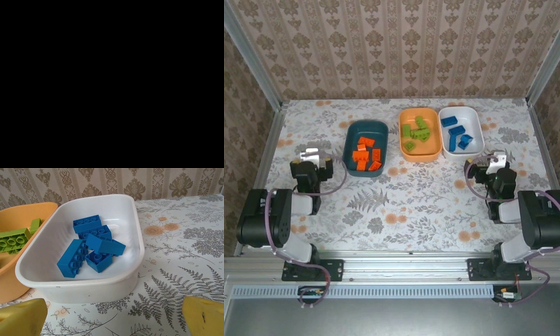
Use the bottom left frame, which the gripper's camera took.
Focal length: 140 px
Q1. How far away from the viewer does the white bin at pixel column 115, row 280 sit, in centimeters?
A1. around 13.6 centimeters

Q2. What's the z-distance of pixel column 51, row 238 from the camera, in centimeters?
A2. around 24.6 centimeters

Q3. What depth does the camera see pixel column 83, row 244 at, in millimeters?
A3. around 243 millimeters

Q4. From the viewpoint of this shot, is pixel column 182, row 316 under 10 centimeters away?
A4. nope

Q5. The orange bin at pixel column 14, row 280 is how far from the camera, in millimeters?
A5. around 186 millimeters

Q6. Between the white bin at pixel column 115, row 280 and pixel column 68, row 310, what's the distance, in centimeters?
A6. around 9.7 centimeters

